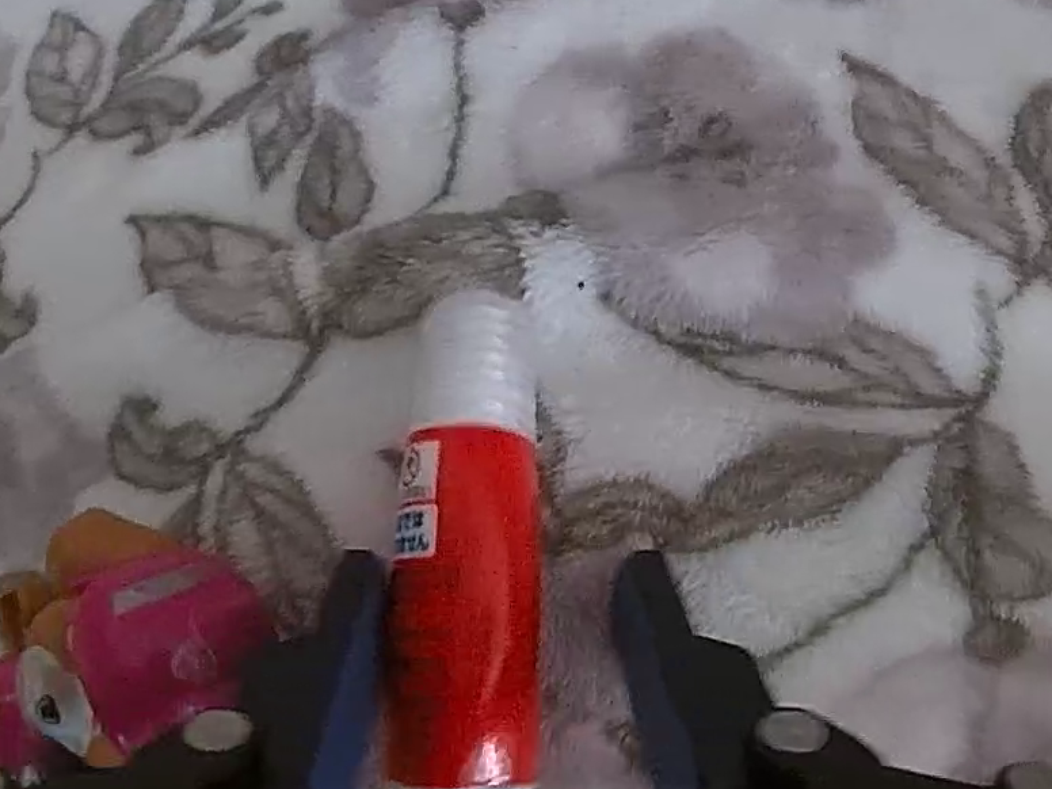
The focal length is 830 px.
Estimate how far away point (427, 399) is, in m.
0.125
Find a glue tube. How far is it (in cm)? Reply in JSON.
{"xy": [465, 522], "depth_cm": 11.3}
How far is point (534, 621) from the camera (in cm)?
11.2
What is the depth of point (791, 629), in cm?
11.7
